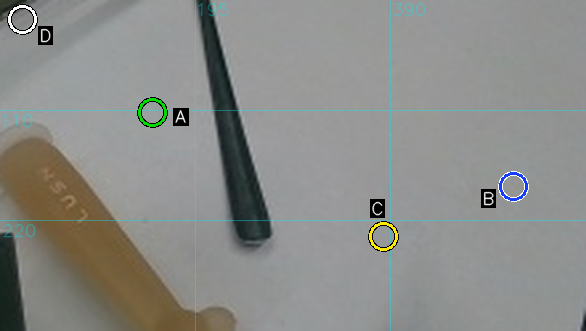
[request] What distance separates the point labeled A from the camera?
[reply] about 7.6 inches
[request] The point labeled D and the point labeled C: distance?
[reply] about 6.1 inches
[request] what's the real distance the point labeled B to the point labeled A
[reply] about 4.9 inches
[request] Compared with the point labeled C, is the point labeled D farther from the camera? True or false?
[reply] true
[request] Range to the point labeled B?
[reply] about 7.8 inches
